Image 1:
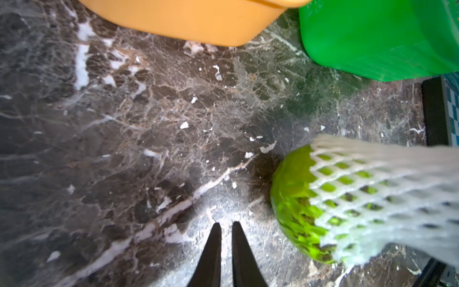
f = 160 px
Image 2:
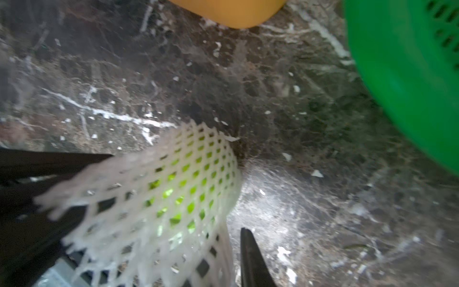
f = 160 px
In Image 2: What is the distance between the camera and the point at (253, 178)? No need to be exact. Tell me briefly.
Around 16 centimeters.

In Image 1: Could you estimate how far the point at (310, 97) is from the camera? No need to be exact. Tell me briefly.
Looks like 18 centimeters.

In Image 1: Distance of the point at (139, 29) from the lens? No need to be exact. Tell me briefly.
About 10 centimeters.

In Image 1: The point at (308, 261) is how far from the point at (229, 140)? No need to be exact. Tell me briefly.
About 14 centimeters apart.

